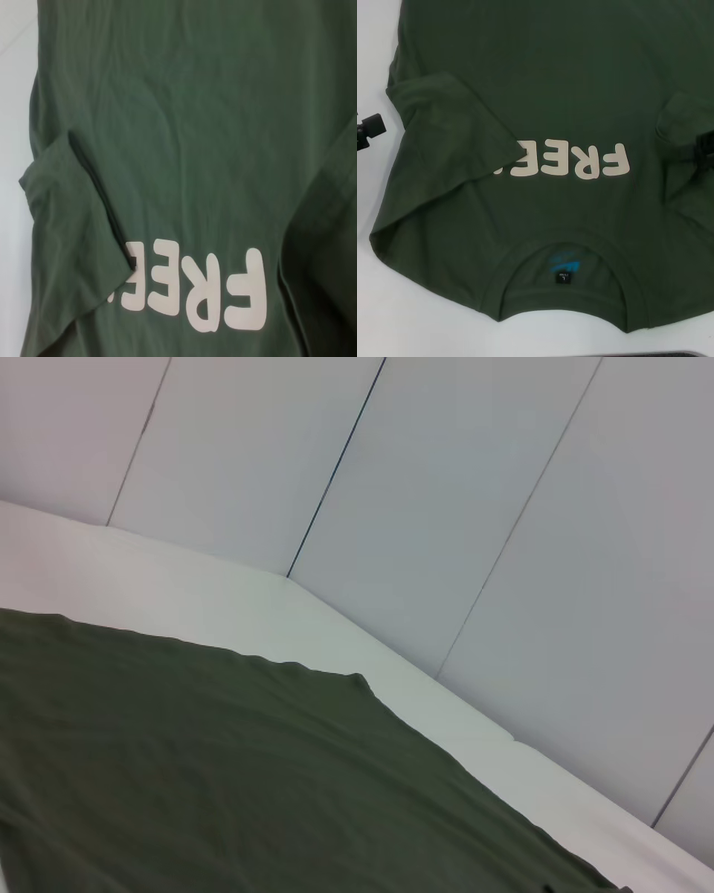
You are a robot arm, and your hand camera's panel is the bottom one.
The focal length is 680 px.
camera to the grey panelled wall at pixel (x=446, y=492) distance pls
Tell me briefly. I'd estimate 1124 mm.
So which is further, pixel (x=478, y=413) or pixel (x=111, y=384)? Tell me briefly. Pixel (x=478, y=413) is farther.
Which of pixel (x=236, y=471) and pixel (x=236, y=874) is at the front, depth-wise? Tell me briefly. I'd say pixel (x=236, y=874).
